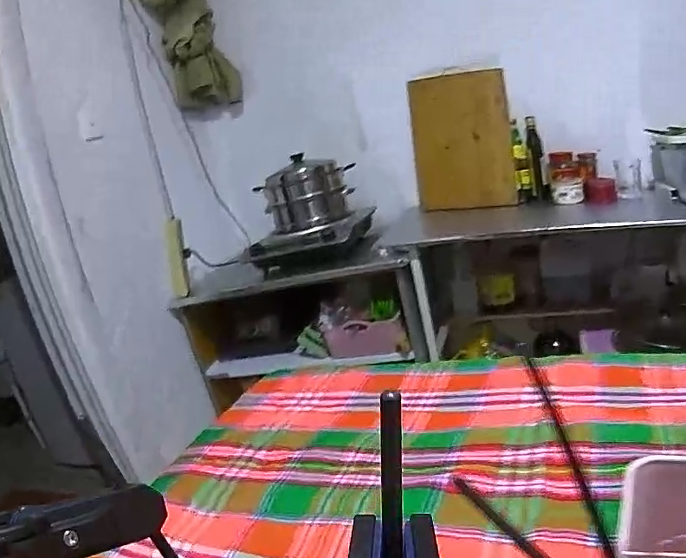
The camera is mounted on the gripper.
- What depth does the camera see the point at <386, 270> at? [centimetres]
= 135
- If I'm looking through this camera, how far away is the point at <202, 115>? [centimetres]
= 184
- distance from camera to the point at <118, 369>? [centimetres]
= 138
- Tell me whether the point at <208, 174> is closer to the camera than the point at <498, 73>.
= nope
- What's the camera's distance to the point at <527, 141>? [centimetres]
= 153
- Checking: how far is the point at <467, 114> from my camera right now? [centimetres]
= 156
